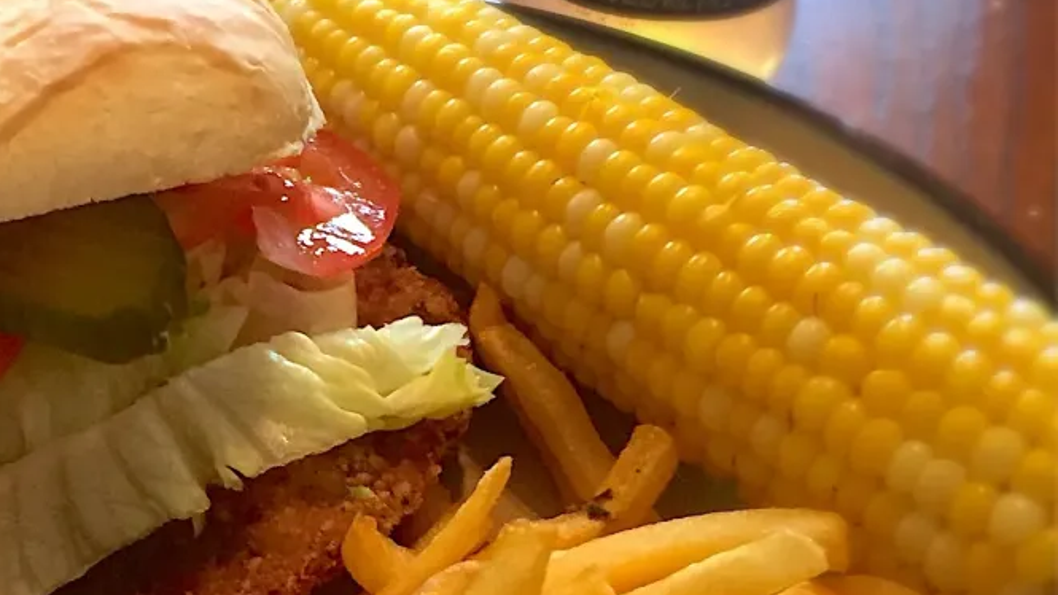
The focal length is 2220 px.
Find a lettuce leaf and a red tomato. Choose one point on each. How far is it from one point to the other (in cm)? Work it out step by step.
Lettuce leaf: pixel (86, 516), depth ≈ 29.5 cm
Red tomato: pixel (295, 209), depth ≈ 32.1 cm
Difference across the image ≈ 5.2 cm
Depth difference = 32.1 - 29.5 = 2.6 cm
Straight-line distance = sqrt(difference across the image^2 + depth difference^2) = sqrt(5.2^2 + 2.6^2) = 5.8 cm
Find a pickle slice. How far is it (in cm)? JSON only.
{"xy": [69, 276], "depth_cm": 29.2}
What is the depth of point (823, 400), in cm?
29.1
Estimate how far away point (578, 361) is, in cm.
33.3
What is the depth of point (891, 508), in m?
0.286
